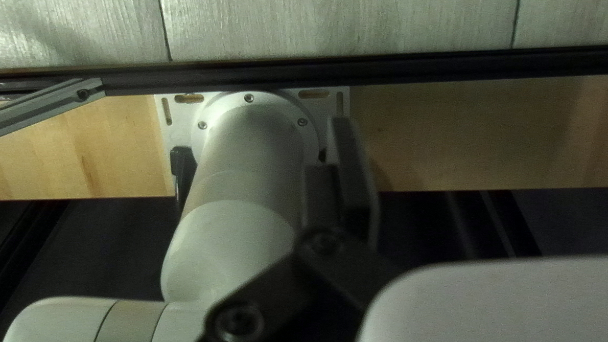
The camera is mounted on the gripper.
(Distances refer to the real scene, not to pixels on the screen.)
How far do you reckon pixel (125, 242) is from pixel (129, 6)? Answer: approximately 52.8 cm
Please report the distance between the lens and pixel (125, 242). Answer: approximately 90.4 cm
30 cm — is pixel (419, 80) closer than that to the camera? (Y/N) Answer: N
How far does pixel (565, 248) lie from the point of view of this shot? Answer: approximately 76.4 cm
